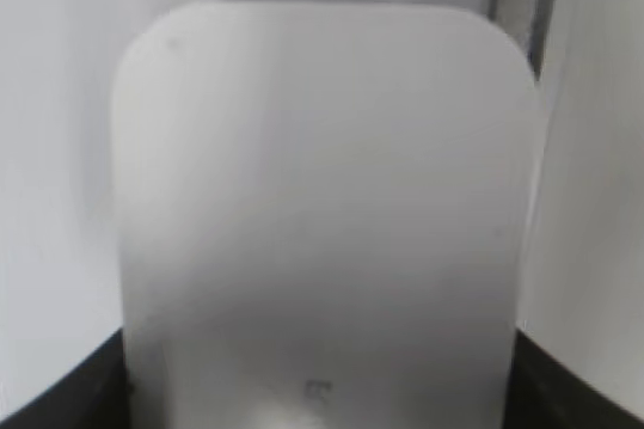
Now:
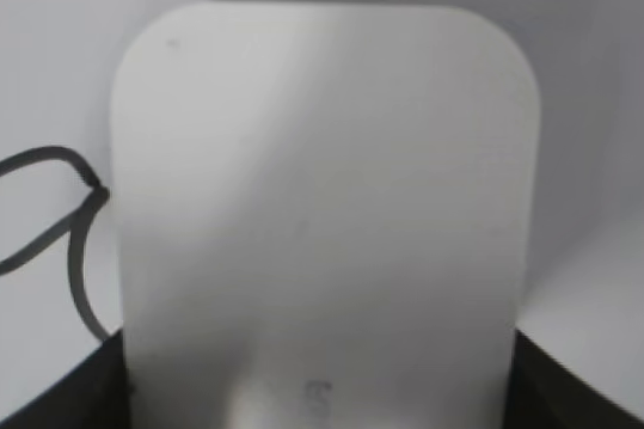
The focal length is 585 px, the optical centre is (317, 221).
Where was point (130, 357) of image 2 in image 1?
on the gripper
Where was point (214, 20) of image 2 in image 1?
moved
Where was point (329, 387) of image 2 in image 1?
moved
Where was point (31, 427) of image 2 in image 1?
on the gripper
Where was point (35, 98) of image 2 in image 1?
out of view
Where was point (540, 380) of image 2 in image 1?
on the gripper
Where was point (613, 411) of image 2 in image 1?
on the gripper
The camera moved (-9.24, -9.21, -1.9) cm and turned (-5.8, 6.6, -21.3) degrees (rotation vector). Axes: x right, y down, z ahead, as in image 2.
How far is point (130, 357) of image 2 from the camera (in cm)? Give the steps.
Same point in image 1: it moves with the camera, so can't triangulate
Estimated depth ≈ 9.4 cm
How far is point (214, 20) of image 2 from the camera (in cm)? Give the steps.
Same point in image 1: it moved, so can't triangulate
Estimated depth ≈ 7.9 cm
